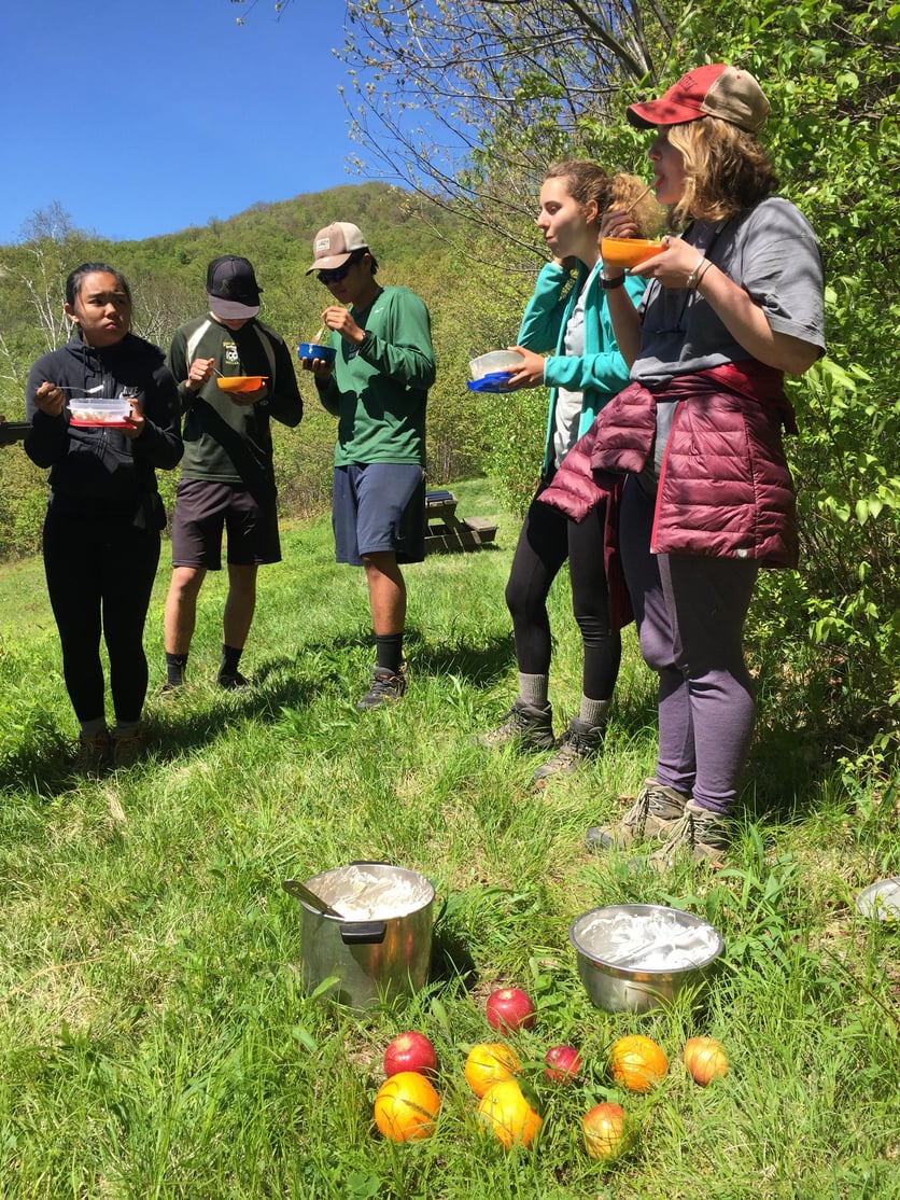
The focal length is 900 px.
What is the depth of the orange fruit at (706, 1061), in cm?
170.7
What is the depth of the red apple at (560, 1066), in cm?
173.7
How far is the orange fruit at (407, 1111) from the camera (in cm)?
163.2
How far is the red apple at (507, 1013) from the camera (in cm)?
189.8
